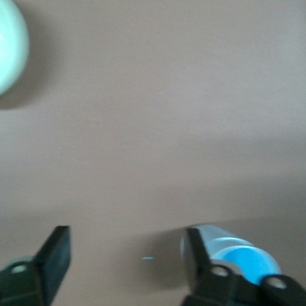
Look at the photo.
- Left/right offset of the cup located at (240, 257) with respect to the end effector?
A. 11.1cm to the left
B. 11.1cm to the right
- B
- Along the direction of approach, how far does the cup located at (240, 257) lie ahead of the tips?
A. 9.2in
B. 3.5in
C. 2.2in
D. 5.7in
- D
